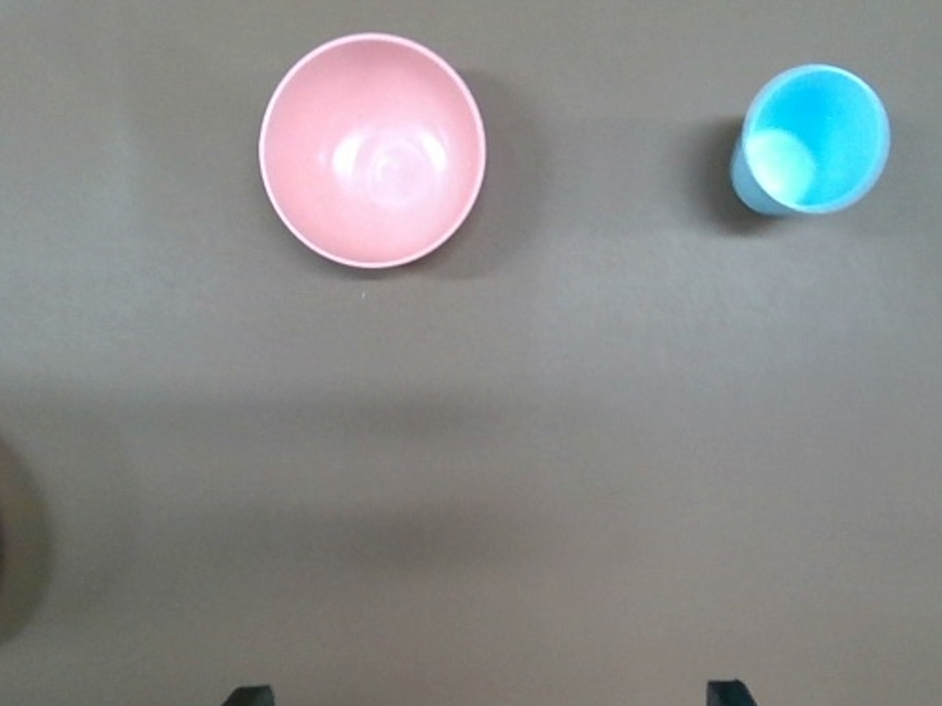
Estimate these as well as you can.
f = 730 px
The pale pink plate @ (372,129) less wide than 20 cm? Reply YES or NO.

YES.

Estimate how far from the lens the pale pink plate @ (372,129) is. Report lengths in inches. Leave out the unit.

18.3

